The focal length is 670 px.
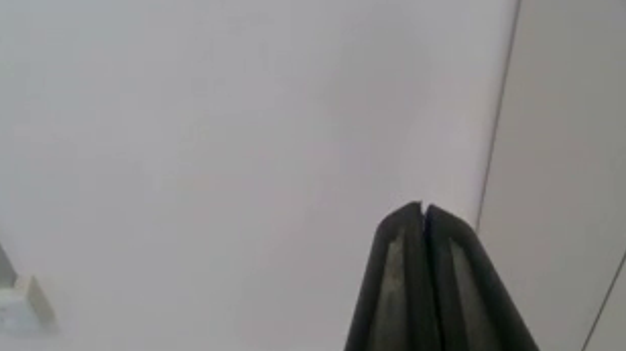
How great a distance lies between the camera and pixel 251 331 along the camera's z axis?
775 mm

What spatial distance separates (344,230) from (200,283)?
0.17 meters

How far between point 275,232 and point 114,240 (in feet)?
0.53

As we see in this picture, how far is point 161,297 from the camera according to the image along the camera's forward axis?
28.96 inches

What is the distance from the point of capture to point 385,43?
0.55 metres

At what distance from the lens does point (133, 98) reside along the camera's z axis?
1.894 feet

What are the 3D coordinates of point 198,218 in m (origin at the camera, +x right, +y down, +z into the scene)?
(-0.111, 0.043, 0.662)

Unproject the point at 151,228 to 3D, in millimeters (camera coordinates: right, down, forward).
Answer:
(-158, 54, 669)

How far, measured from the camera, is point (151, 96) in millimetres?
577

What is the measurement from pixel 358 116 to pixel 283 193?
0.11m

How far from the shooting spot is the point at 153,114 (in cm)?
58.7

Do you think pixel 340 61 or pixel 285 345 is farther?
pixel 285 345

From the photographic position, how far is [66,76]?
56.6 cm

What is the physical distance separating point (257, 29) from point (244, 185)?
15.8 cm

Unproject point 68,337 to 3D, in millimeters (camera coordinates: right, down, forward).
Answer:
(-283, 190, 777)

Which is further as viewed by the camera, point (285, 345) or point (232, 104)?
point (285, 345)

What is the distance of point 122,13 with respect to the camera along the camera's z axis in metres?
0.53

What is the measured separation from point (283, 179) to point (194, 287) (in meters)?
0.18

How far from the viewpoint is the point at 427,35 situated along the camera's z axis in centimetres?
54.1

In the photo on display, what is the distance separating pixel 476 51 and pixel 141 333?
495 millimetres
